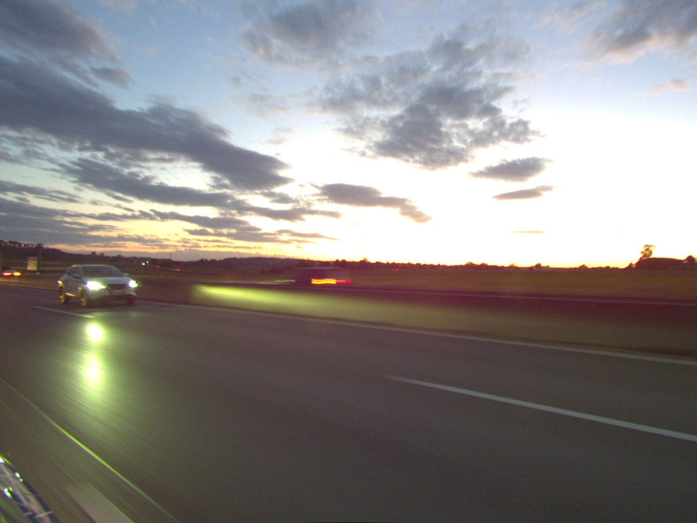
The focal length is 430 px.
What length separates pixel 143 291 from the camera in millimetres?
20836

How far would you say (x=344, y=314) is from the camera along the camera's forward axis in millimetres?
11960

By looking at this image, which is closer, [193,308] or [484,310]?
[484,310]

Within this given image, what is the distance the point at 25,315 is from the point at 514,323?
15306 mm

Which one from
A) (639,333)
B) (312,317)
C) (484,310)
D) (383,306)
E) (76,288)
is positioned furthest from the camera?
(76,288)

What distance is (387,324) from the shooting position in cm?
1084

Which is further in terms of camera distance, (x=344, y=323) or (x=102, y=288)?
(x=102, y=288)

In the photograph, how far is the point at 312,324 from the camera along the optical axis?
11.1 metres

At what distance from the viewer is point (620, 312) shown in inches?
304

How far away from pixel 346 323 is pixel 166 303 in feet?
35.7

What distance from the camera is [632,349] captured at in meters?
7.38

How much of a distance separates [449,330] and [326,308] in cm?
406

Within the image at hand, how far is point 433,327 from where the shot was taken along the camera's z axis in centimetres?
1006

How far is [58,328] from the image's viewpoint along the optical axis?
1107 centimetres

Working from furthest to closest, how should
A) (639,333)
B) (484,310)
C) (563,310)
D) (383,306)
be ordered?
(383,306) → (484,310) → (563,310) → (639,333)

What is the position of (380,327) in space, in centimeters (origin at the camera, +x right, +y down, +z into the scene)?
(77, 154, 1038)

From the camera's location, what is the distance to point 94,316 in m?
13.9

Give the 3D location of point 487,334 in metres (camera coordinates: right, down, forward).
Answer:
(2.92, 1.49, 9.08)

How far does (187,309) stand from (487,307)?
36.7 feet

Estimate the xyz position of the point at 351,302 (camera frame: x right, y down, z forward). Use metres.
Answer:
(0.08, 1.10, 11.95)

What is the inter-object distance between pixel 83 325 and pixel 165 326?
2601 mm

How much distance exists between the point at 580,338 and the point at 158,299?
1715 centimetres

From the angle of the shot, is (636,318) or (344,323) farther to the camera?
(344,323)
